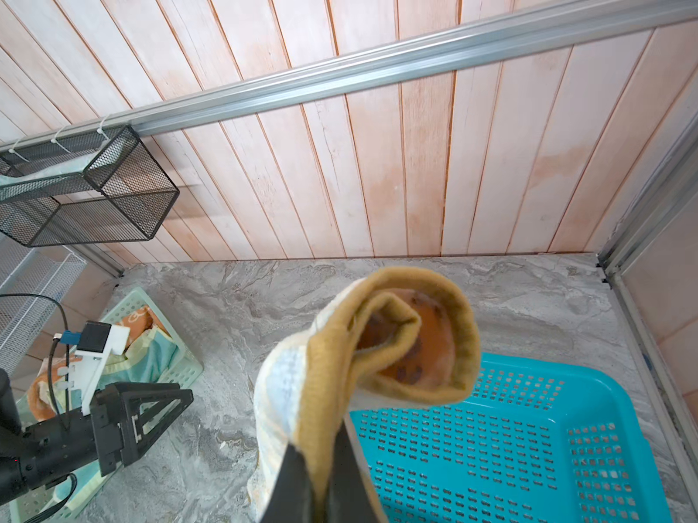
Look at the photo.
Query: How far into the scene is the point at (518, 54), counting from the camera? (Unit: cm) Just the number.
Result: 32.2
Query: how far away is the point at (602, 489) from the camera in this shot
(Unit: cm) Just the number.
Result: 34.4
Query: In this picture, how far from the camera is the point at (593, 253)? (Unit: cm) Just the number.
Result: 57.4
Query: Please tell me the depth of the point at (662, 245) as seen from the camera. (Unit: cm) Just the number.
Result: 48.5
